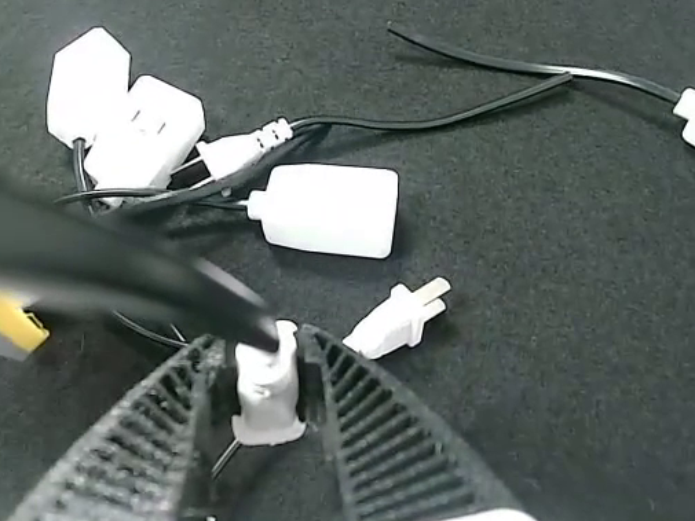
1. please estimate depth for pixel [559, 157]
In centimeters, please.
Maybe 25.9 centimeters.
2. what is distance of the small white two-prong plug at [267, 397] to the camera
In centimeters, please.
Its depth is about 11.9 centimeters.
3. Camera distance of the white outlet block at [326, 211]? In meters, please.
0.223 meters or so.
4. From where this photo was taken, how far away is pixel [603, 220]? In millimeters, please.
That's 242 millimeters.
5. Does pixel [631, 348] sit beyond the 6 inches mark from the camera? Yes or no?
Yes
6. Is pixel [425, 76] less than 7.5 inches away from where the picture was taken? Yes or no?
No
